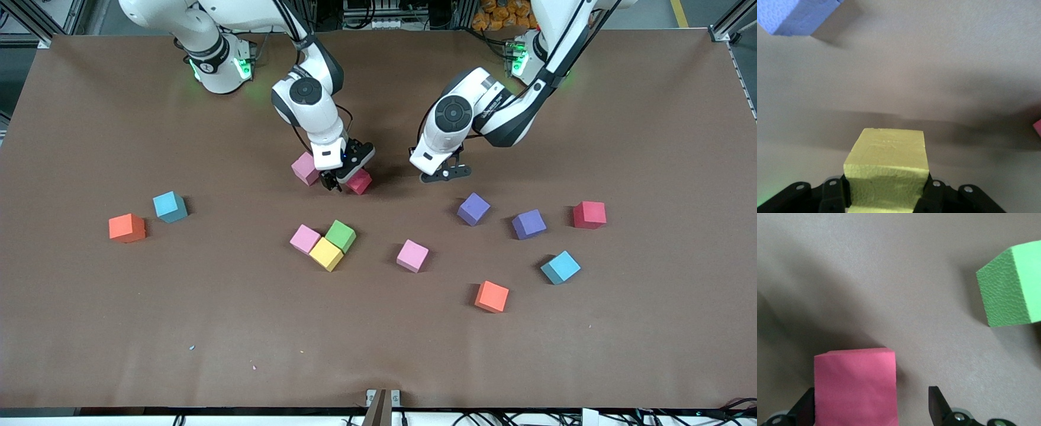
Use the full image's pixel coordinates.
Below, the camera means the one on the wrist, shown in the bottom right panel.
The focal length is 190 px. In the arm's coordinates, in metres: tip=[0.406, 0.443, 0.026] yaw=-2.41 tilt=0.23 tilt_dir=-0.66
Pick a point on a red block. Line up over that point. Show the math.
Red block: at (856, 391)
Going straight down, the gripper lands at: (874, 389)
Gap right in the picture ~ -0.010 m
Gap up in the picture ~ 0.007 m
Picture right, in the arm's axes = (cos(yaw), sin(yaw)) = (cos(-2.41), sin(-2.41)) = (-0.744, -0.668)
Picture up, in the arm's axes = (-sin(yaw), cos(yaw)) = (0.668, -0.744)
Move = gap right * picture right + gap up * picture up = -0.010 * (-0.744, -0.668) + 0.007 * (0.668, -0.744) = (0.012, 0.001) m
Goal = tip + move = (0.406, 0.443) + (0.012, 0.001) = (0.418, 0.444) m
Length of the move = sqrt(0.012**2 + 0.001**2) = 0.012 m
Lined up before the move (within 0.02 m)? 0.012 < 0.02, so yes
